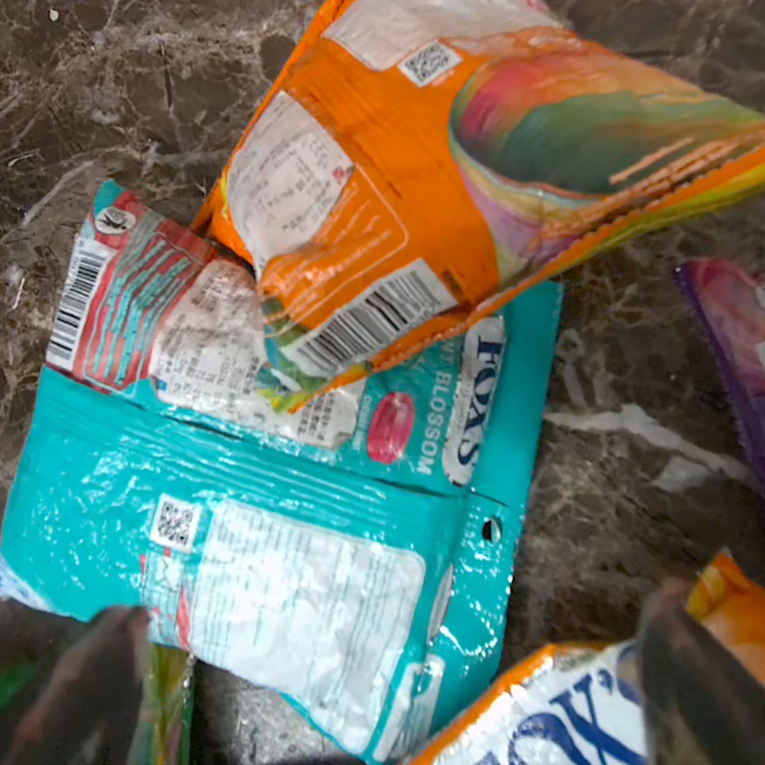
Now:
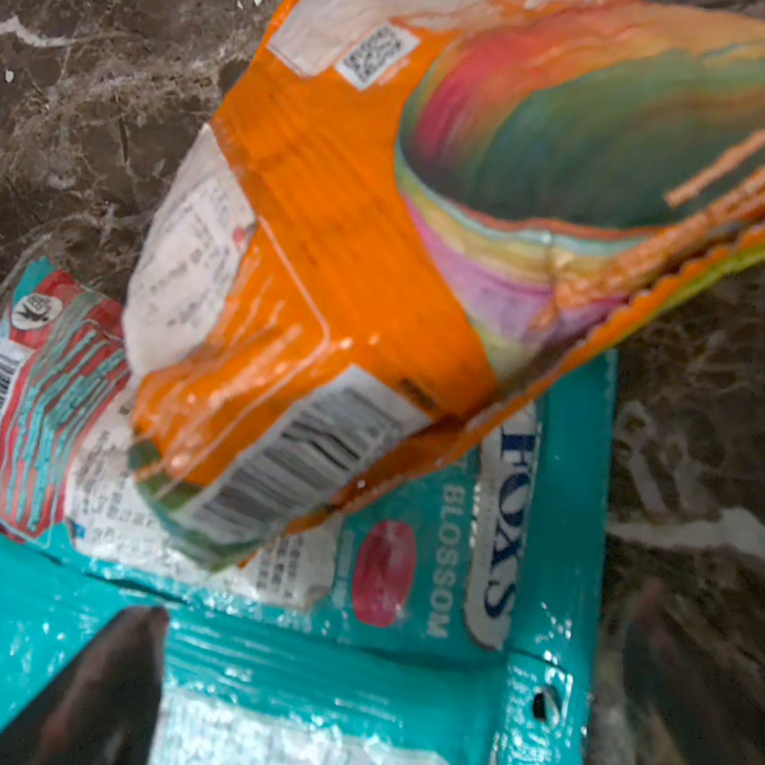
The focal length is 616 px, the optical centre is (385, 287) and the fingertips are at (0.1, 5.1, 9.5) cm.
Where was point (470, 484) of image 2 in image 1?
[455, 372]
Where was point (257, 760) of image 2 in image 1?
[289, 552]
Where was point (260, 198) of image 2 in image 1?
[353, 150]
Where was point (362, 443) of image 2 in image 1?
[409, 313]
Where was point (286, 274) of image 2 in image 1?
[378, 200]
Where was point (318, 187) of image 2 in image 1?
[396, 148]
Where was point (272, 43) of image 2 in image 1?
[333, 34]
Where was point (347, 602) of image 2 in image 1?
[363, 445]
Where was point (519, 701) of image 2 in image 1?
[474, 525]
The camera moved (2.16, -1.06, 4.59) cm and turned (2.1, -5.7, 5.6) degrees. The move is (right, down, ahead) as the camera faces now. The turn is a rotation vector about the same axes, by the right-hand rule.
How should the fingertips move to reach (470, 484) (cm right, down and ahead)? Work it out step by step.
In image 1: (455, 372)
Lens distortion: small
With the camera's turn undone = (455, 372) rotated by (-2.1, 5.7, -5.6) degrees = (528, 386)
Shift in y = 386 − 484 = -98 px
Pixels from centre = 386 − 287 = 99 px
Depth = (focal length × move down − pixels from centre × move ahead) / shift = (616 × (-1.06) − 99 × 4.59) / (-98) = (-652.96 − 454.41) / (-98) = -1107.37 / (-98) = 11.3 cm
Right of the camera ≈ 1.6 cm
Down from the camera ≈ 3.4 cm
From the fingertips = (right, down, depth) − fingertips = (1.6, 3.4, 11.3) − (0.1, 5.1, 9.5) = (1.5, -1.7, 1.8) cm
Between the fingers? no
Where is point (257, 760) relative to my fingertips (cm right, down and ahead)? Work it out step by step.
In image 1: (289, 552)
Lens distortion: small
With the camera's turn undone = (289, 552) rotated by (-2.1, 5.7, -5.6) degrees = (377, 582)
Shift in y = 582 − 760 = -178 px
Pixels from centre = 582 − 287 = 295 px
Depth = (focal length × move down − pixels from centre × move ahead) / shift = (616 × (-1.06) − 295 × 4.59) / (-178) = (-652.96 − 1354.05) / (-178) = -2007.01 / (-178) = 11.3 cm
Right of the camera ≈ -2.3 cm
Down from the camera ≈ 8.2 cm
From the fingertips = (right, down, depth) − fingertips = (-2.3, 8.2, 11.3) − (0.1, 5.1, 9.5) = (-2.4, 3.1, 1.8) cm
Between the fingers? no
